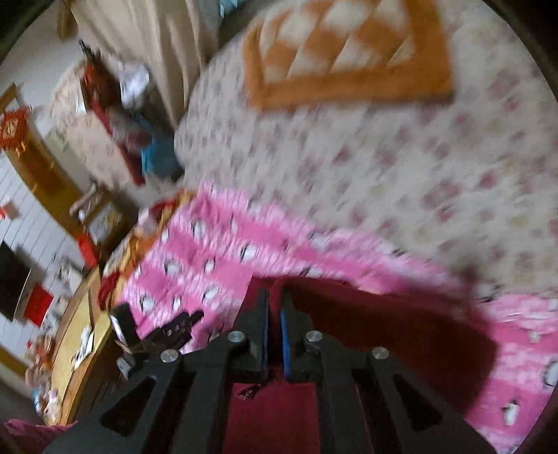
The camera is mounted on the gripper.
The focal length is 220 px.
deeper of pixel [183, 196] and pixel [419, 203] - Pixel [183, 196]
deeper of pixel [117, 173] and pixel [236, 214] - Pixel [117, 173]
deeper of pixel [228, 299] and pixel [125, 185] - Pixel [125, 185]
